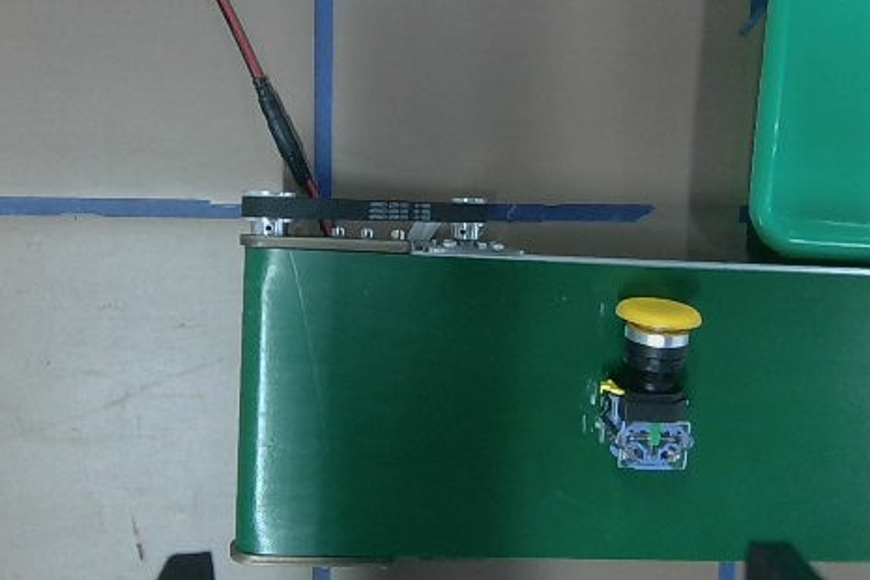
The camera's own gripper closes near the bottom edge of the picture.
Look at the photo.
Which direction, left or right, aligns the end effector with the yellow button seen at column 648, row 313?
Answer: right
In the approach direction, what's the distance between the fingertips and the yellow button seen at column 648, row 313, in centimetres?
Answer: 25.7cm
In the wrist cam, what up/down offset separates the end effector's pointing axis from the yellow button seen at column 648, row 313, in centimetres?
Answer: 0.1cm up
